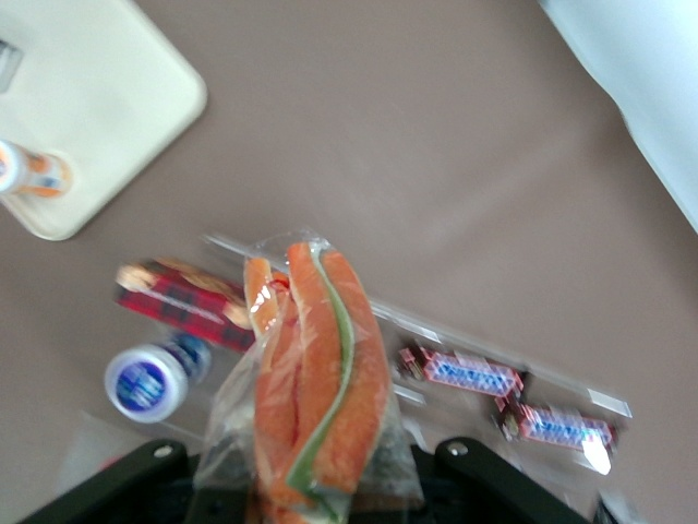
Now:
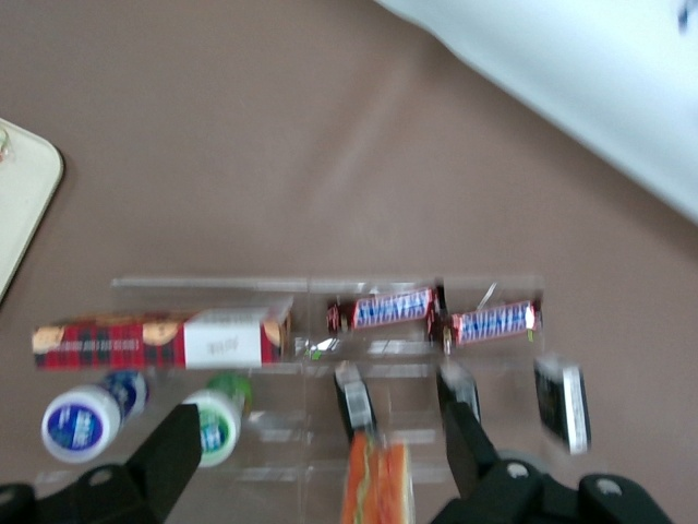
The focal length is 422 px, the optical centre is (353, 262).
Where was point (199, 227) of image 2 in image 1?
[309, 215]
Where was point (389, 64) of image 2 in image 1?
[563, 127]
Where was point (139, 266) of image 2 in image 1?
[236, 231]
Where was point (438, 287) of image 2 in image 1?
[524, 372]
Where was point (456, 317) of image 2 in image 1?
[527, 408]
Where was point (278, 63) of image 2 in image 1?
[452, 84]
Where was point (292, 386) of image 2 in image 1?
hidden
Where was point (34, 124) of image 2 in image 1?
[192, 55]
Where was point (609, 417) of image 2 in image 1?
out of view
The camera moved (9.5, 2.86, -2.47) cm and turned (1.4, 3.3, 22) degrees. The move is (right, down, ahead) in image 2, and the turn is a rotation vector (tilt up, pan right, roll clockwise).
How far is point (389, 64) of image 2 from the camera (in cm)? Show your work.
Match in image 1: (563, 127)
Lens distortion: small
With the camera's turn undone = (563, 127) rotated by (-1.4, -3.3, -22) degrees = (471, 79)
Shift in x = 471 - 389 = 82 px
Pixels from centre = 471 - 353 = 118 px
Depth = (focal length * move right - pixels from centre * move ahead) / shift = (422 * 9.5 - 118 * (-2.47)) / 82 = (4009 - (-291.46)) / 82 = 4300.46 / 82 = 52.4 cm
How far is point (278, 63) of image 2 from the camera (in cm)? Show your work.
Match in image 1: (452, 84)
Lens distortion: small
With the camera's turn undone = (452, 84) rotated by (-1.4, -3.3, -22) degrees = (356, 78)
Shift in x = 356 - 278 = 78 px
Pixels from centre = 356 - 353 = 3 px
Depth = (focal length * move right - pixels from centre * move ahead) / shift = (422 * 9.5 - 3 * (-2.47)) / 78 = (4009 - (-7.41)) / 78 = 4016.41 / 78 = 51.5 cm
